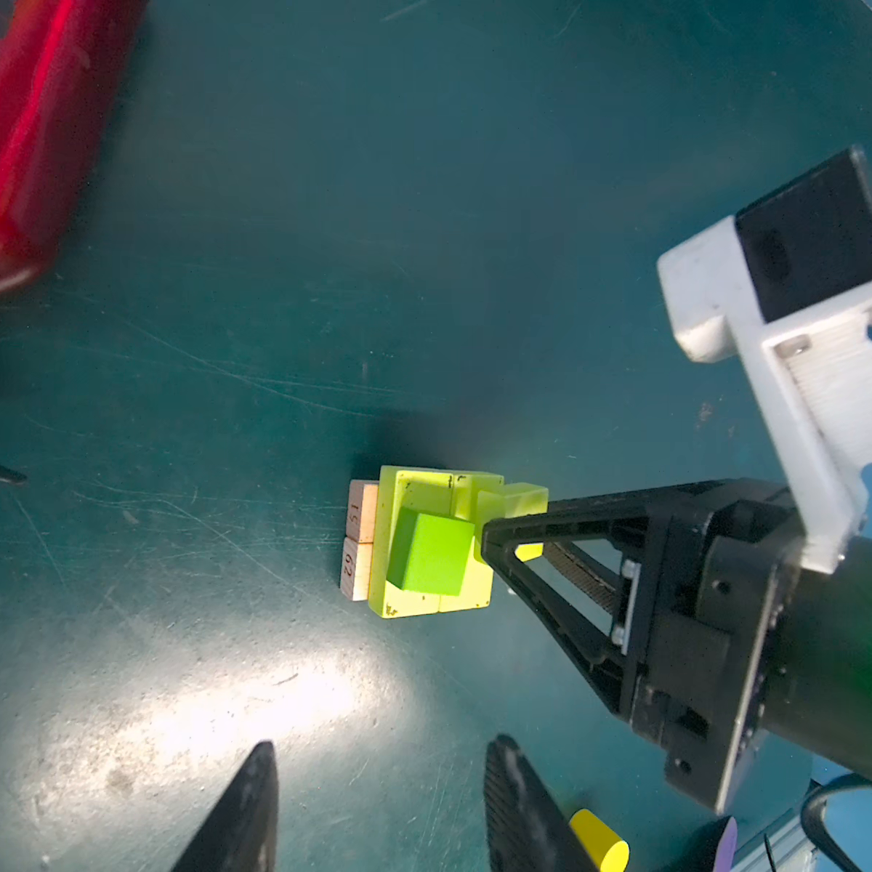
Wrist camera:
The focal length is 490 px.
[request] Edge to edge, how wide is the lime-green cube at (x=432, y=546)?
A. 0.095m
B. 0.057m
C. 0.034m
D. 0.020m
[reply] C.
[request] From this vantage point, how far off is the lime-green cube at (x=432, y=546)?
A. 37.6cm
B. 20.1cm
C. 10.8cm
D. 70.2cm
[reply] B.
